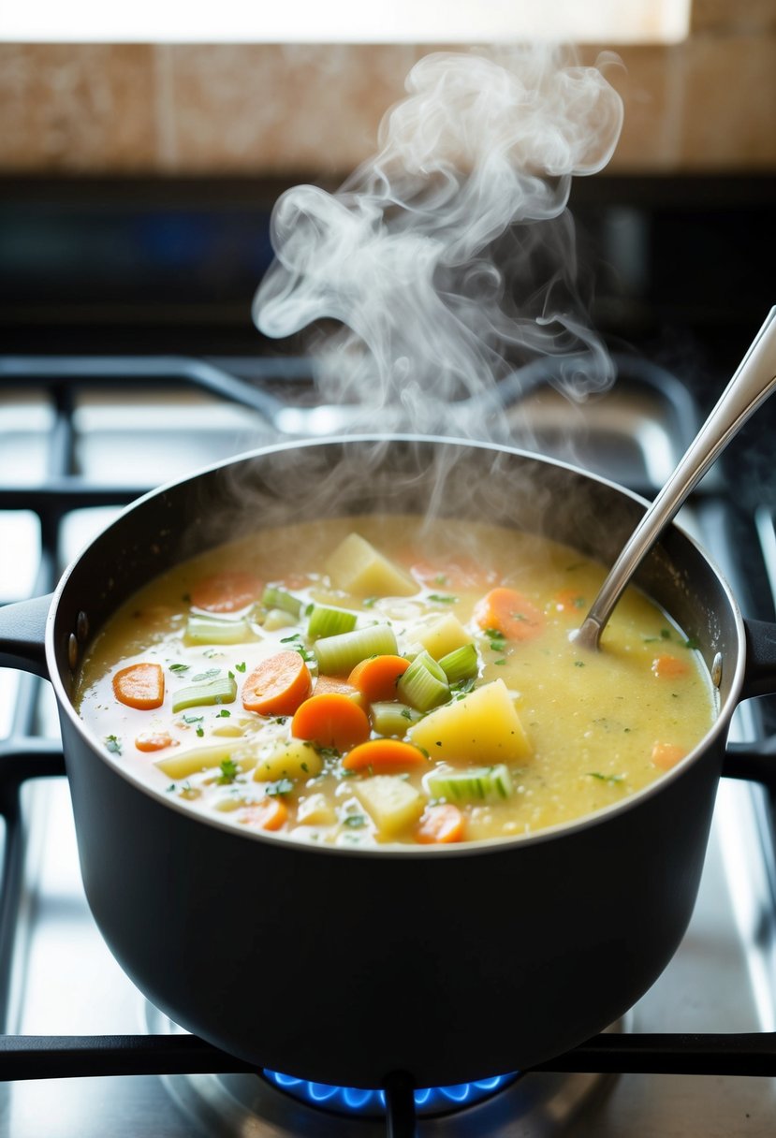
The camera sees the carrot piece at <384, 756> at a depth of 67.7 cm.
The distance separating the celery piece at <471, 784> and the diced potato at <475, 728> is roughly 3.0 cm.
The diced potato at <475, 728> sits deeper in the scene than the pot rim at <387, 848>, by 15.0 cm.
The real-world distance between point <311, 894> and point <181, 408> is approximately 50.4 cm.
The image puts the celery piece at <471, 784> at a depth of 66.0 cm.
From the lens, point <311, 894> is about 54.1 cm away.
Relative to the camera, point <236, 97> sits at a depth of 100.6 cm.
